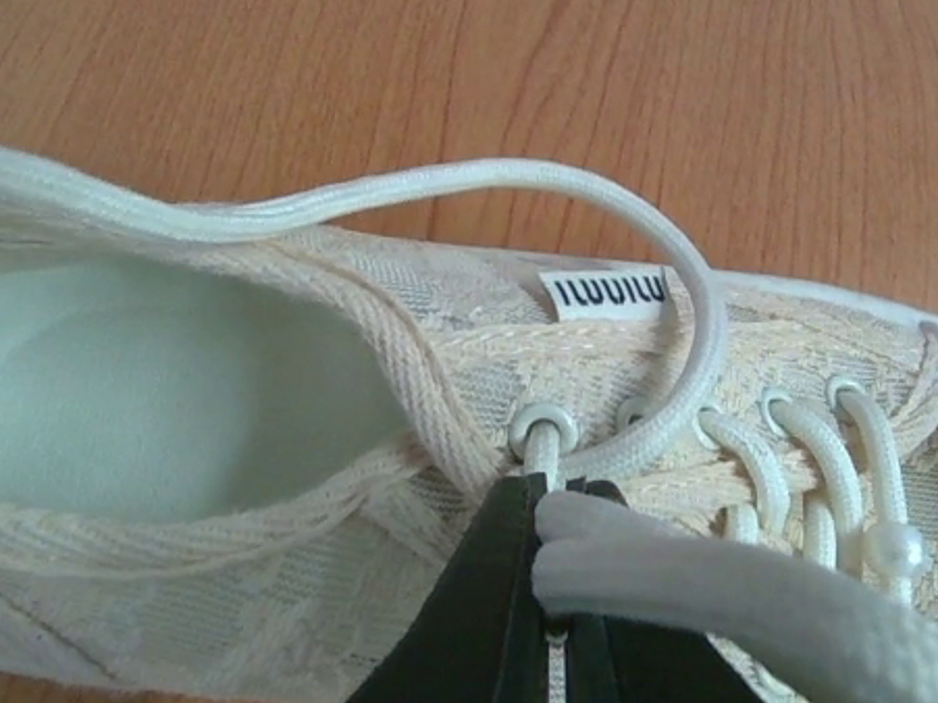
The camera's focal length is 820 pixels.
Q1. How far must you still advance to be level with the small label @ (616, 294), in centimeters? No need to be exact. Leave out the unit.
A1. 4

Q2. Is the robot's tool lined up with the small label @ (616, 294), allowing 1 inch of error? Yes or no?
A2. yes

